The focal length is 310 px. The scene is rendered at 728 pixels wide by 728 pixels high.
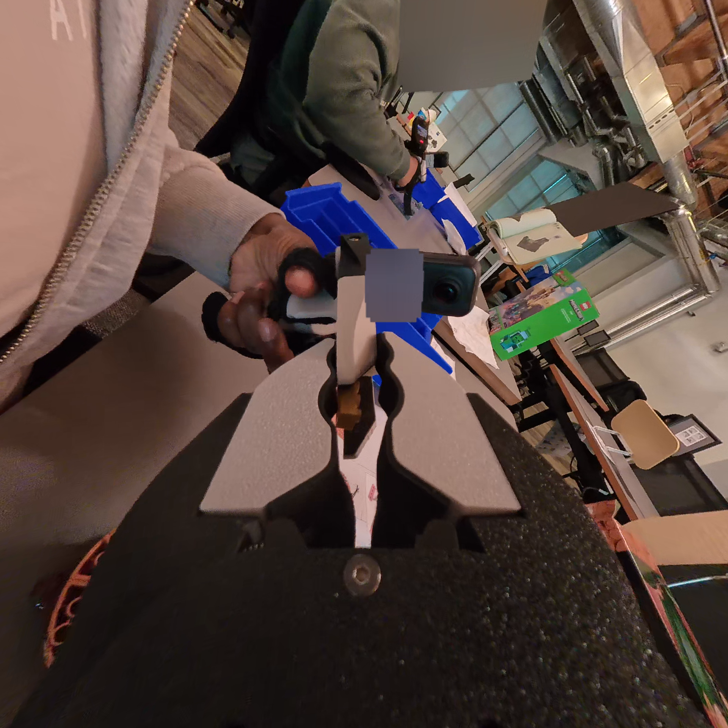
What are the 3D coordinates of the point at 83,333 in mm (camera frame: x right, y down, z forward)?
(-214, -24, 233)

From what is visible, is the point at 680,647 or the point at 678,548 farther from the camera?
the point at 678,548

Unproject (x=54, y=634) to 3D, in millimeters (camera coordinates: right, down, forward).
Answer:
(-117, 102, 116)

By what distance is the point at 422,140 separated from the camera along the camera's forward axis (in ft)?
3.010

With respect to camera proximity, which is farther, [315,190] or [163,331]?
[315,190]

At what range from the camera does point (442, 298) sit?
0.233 meters

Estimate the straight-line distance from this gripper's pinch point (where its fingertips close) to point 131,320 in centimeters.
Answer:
21.7

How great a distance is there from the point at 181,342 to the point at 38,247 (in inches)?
5.98

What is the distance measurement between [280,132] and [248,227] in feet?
2.338

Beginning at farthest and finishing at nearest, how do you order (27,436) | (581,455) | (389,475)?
(581,455)
(27,436)
(389,475)

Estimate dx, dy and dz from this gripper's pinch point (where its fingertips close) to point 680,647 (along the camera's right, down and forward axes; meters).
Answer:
(0.195, 0.183, 0.043)

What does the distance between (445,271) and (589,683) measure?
21.2 centimetres

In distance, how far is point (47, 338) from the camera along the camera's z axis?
0.158 m

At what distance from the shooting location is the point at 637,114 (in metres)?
3.533

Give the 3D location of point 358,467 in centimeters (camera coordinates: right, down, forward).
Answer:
(-0.6, 11.5, 33.9)

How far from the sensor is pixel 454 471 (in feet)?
0.231

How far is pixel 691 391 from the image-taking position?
13.218 feet

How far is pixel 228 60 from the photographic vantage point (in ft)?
8.948

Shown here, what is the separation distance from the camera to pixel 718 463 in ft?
11.517

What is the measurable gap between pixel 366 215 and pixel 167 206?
13.79 inches

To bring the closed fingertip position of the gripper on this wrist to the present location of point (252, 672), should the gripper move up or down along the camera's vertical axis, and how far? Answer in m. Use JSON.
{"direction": "down", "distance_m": 0.051}

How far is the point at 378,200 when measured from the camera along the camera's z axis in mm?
874

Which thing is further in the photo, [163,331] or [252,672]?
[163,331]

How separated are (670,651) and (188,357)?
389 mm

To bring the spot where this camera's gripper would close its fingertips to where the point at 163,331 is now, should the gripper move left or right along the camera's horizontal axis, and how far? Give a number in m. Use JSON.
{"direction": "left", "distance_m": 0.171}

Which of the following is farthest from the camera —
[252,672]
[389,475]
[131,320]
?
[131,320]

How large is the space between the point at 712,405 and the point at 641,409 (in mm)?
3543
